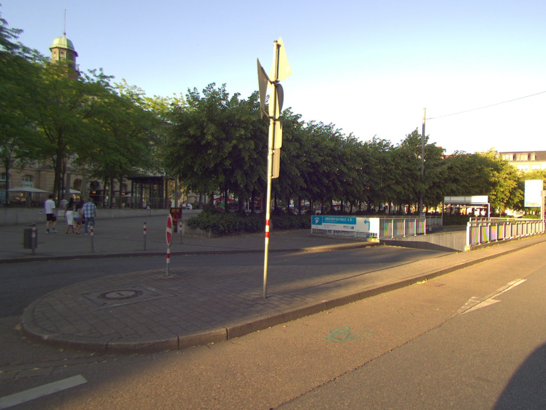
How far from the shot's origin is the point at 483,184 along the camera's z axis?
36.4 meters

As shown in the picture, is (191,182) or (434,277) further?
(191,182)

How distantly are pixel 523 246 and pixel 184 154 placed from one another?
636 inches

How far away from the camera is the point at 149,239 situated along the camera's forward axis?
14687 mm

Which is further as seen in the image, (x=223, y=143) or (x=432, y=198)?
(x=432, y=198)

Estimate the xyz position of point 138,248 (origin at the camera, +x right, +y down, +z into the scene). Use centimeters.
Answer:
(-459, 143, 1192)

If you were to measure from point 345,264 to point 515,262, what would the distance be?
5.82 metres

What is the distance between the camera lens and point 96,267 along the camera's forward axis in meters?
8.72

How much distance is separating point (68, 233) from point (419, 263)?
15.2 m

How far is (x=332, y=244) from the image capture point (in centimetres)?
1390

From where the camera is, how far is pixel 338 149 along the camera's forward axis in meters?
25.7

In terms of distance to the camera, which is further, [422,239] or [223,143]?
[422,239]

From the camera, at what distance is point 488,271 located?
29.5 feet

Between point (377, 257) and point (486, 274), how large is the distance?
132 inches

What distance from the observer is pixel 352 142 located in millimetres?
28480

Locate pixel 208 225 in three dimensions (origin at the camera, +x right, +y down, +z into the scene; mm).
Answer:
(-2967, 921, 16049)

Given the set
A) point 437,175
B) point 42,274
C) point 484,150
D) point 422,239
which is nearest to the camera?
point 42,274

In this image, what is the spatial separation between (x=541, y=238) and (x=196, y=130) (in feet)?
65.9

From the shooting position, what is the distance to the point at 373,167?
98.2 ft

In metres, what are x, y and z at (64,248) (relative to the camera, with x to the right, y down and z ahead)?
(-6.91, 1.39, 11.68)

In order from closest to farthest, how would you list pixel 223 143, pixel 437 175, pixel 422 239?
pixel 223 143, pixel 422 239, pixel 437 175

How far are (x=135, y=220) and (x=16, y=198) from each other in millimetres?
47978

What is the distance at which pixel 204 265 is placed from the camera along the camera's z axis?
8.57 m
